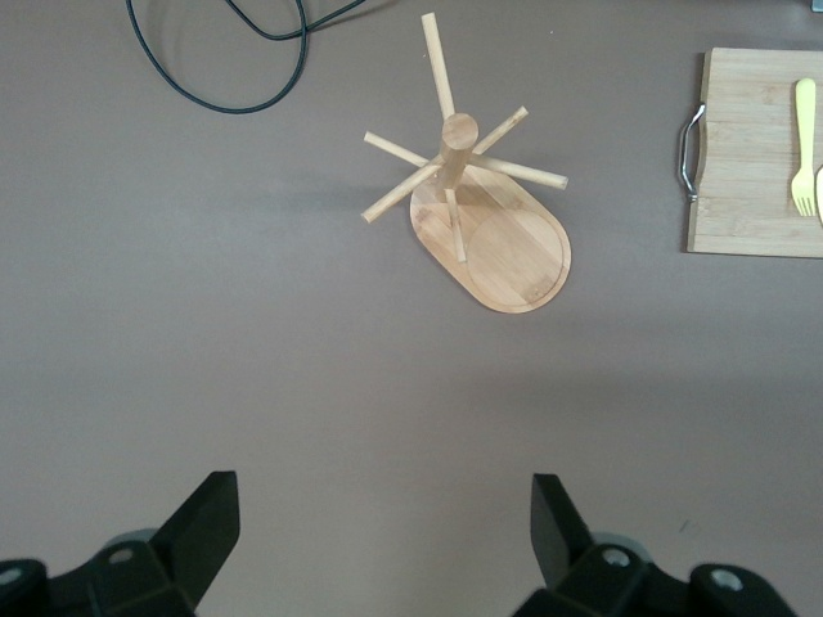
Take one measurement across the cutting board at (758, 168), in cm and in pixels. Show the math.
True size ≈ 24.0 cm
Edges: (755, 255), (763, 51)
Apparent size = √((763 - 755)² + (255 - 51)²) = 204 px
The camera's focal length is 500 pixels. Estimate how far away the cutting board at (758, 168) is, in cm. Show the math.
Depth = focal length · true size / apparent size = 500 · 24.0 / 204 = 58.8 cm
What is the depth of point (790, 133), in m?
0.591
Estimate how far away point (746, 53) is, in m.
0.585
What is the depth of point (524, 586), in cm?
66.5
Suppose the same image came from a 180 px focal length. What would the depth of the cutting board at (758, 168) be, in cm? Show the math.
Depth = focal length · true size / apparent size = 180 · 24.0 / 204 = 21.2 cm
